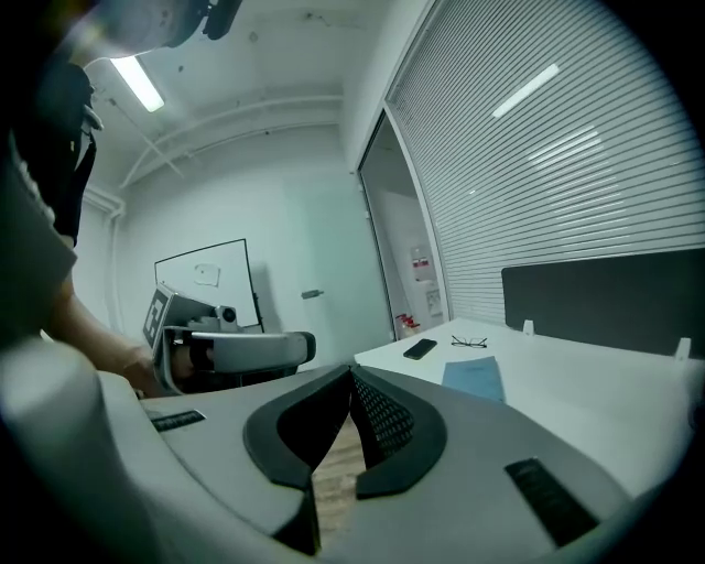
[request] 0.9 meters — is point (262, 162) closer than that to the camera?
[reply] no
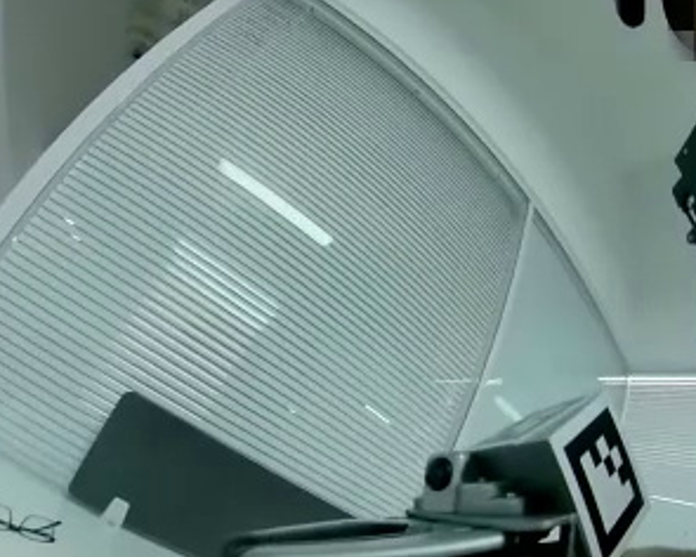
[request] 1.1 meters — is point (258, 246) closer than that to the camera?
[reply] yes
